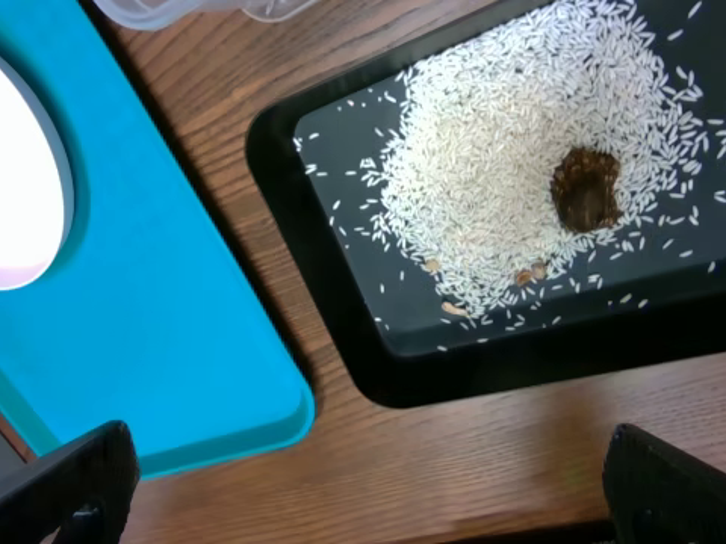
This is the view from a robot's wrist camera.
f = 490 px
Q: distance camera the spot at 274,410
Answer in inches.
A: 14.9 inches, roughly.
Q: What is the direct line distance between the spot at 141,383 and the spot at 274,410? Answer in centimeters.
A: The distance is about 11.6 centimeters.
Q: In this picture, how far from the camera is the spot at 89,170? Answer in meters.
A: The camera is 0.326 meters from the spot at 89,170.
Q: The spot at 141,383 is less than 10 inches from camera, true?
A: No
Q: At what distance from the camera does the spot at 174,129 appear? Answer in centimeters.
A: It's about 30.0 centimeters away.
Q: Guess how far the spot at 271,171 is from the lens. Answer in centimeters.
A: 28.0 centimeters.
